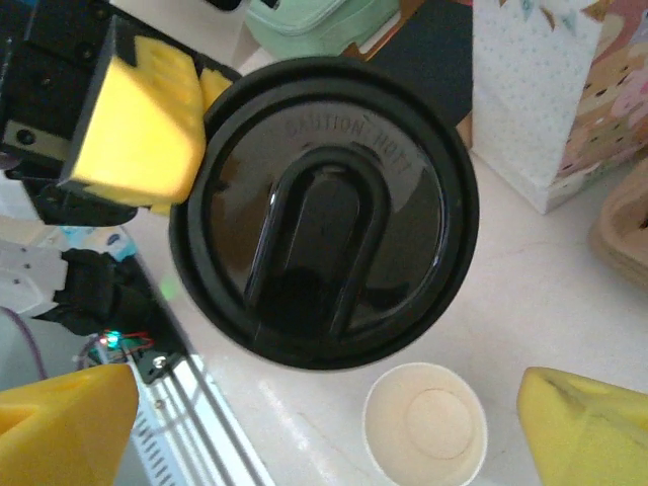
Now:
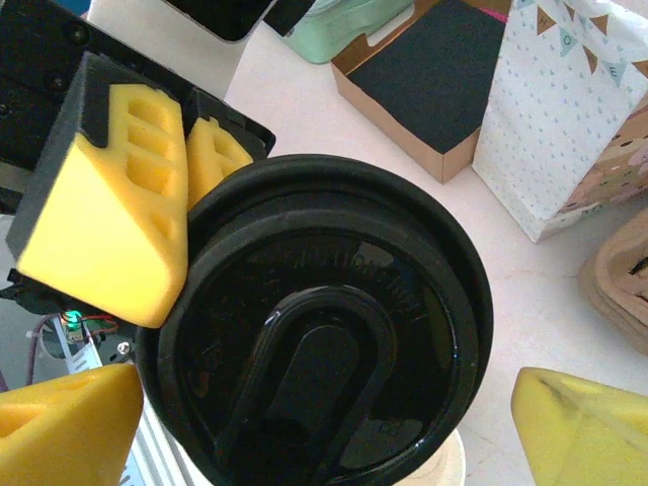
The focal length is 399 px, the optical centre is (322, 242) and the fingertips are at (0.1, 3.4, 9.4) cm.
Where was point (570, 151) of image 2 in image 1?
[552, 111]
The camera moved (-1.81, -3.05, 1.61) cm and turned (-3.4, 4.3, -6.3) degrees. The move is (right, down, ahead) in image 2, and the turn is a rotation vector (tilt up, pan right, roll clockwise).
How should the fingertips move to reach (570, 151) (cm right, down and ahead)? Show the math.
Match in image 1: (552, 111)
Lens distortion: small
Without the rotation = (552, 111) rotated by (3.4, -4.3, 6.3) degrees = (531, 114)
Disparity in x = 531 − 570 = -39 px
Pixels from centre = 531 − 322 = 209 px
Depth = (focal length × move right − pixels from centre × move ahead) ÷ disparity = (399 × (-1.81) − 209 × 1.61) ÷ (-39) = (-722.19 − 336.49) ÷ (-39) = -1058.68 ÷ (-39) = 27.1 cm
Right of the camera ≈ 17.0 cm
Down from the camera ≈ -6.3 cm
Offset = (right, down, depth) − fingertips = (17.0, -6.3, 27.1) − (0.1, 3.4, 9.4) = (16.9, -9.7, 17.7) cm
Would the fingertips close on that exact spot? no
